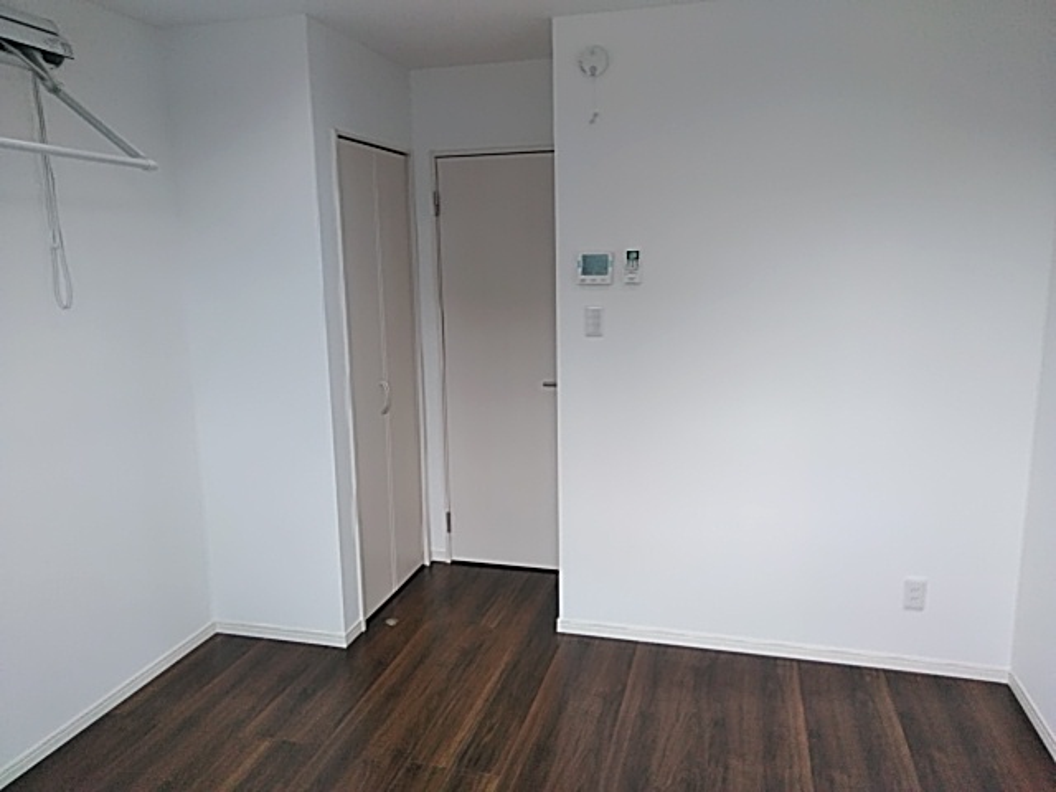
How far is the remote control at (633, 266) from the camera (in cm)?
308.0
